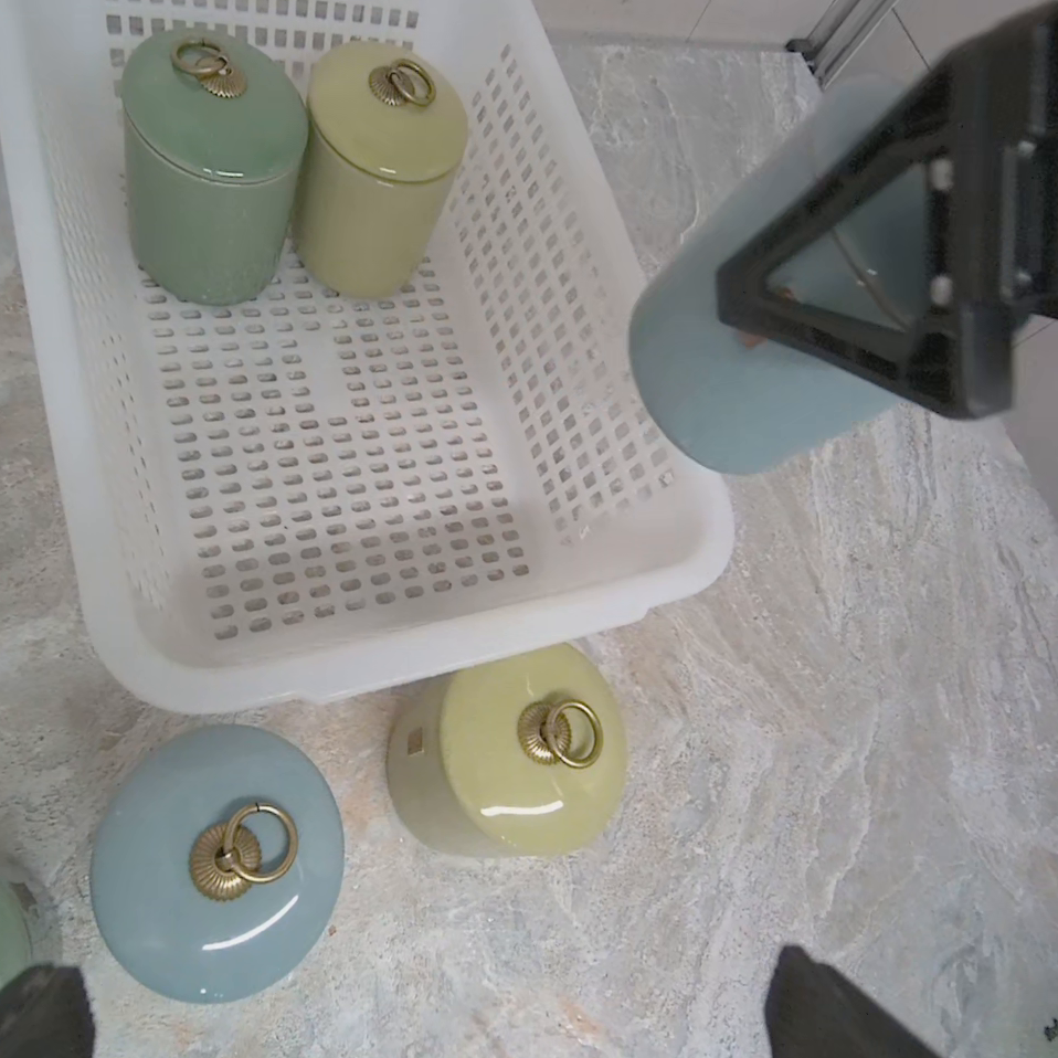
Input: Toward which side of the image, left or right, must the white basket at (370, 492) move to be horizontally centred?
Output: right
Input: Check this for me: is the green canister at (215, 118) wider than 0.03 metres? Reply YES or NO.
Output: YES
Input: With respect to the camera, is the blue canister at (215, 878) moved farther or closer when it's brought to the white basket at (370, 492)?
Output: farther
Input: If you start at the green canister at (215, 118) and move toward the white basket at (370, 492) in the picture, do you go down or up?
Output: down
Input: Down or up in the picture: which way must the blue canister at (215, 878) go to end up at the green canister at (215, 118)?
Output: up
